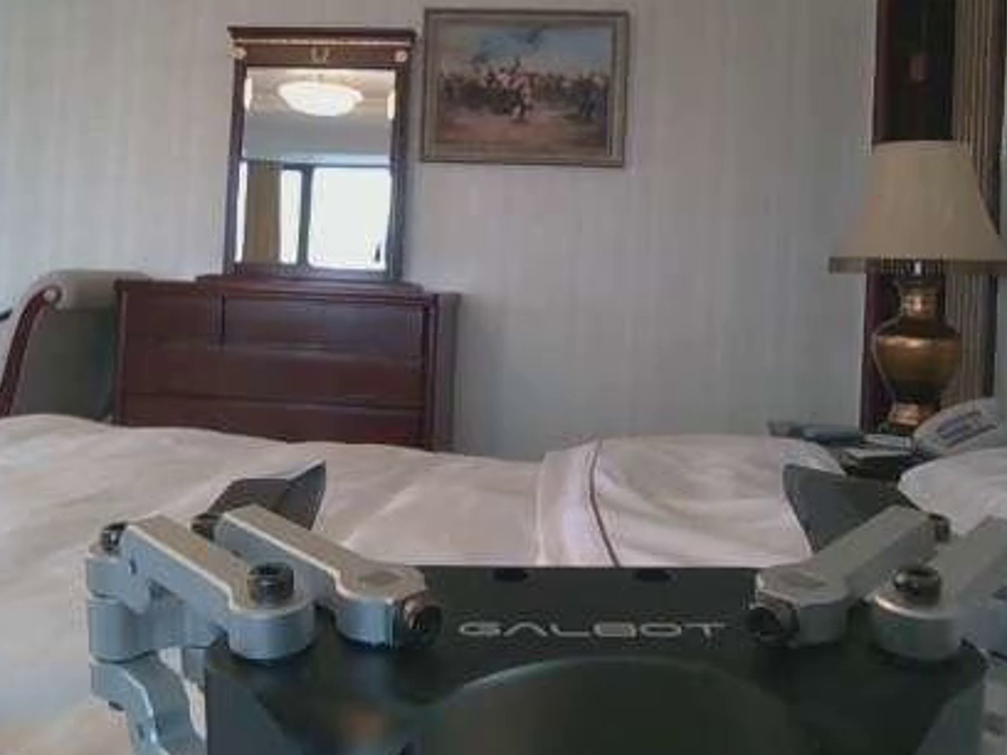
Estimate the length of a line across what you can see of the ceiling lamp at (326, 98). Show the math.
True span: about 31.0 cm
Edge pixels: (282, 98), (361, 98)
Span in the image = 361 - 282 = 79 px
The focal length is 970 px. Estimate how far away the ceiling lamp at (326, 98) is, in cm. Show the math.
Distance from the camera = focal length * true span / span in the image = 970 * 31.0 / 79 = 380.6 cm
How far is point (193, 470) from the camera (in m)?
1.486
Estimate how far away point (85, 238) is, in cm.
381.9
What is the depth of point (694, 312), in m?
3.621
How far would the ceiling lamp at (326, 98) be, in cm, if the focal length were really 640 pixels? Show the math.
Distance from the camera = focal length * true span / span in the image = 640 * 31.0 / 79 = 251.1 cm
